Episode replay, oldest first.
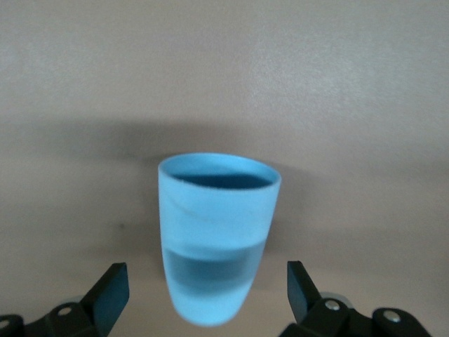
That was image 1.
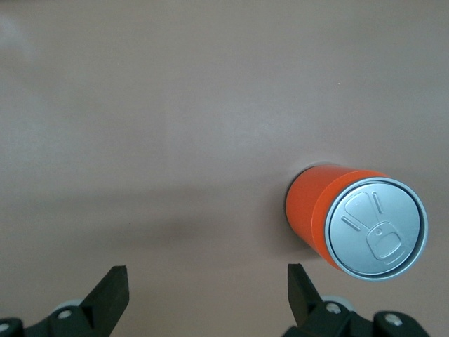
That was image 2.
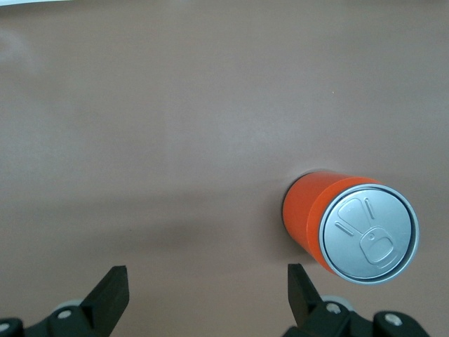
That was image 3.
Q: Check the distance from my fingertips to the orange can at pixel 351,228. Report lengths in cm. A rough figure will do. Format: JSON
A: {"value_cm": 34}
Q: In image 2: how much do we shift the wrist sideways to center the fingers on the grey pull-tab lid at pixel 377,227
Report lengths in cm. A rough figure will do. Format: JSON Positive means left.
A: {"left_cm": -24}
